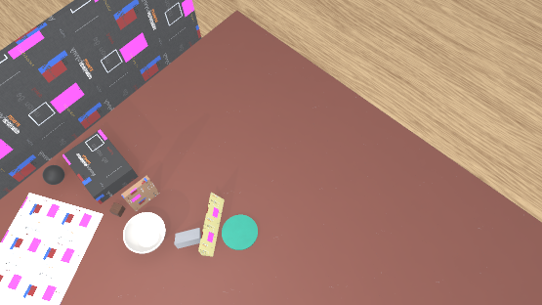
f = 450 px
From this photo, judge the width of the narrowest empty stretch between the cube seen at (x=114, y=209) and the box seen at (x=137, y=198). 1.8 cm
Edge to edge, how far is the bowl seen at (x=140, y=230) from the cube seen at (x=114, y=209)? 4.3 cm
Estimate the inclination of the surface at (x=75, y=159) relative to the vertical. 90 degrees
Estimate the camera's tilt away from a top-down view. 27 degrees
